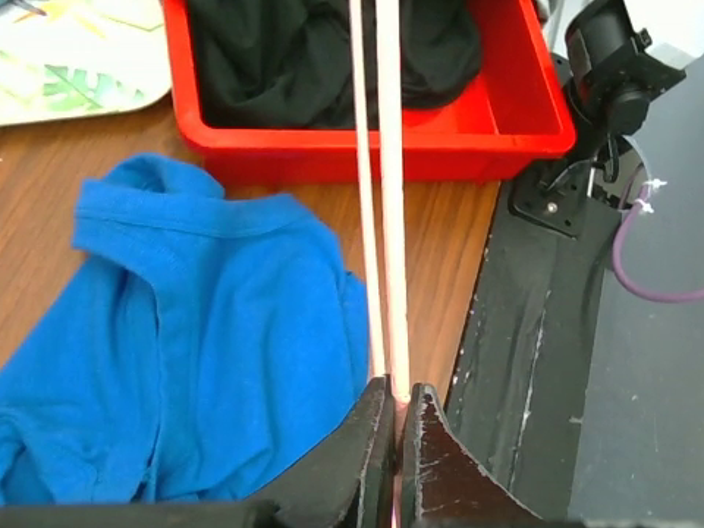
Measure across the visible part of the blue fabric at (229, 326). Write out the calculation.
True span ≈ 20.1 cm
Edge pixels: (32, 331), (365, 323)
Span in the image = sqrt((365 - 32)^2 + (331 - 323)^2) = 333 px
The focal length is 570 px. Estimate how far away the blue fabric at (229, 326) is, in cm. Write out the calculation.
Distance = focal length * true span / span in the image = 570 * 20.1 / 333 = 34.4 cm
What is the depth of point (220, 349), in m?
0.347
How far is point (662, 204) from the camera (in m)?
0.569
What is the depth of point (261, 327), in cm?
35.8
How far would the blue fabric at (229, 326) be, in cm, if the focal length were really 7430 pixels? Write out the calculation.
Distance = focal length * true span / span in the image = 7430 * 20.1 / 333 = 448.5 cm
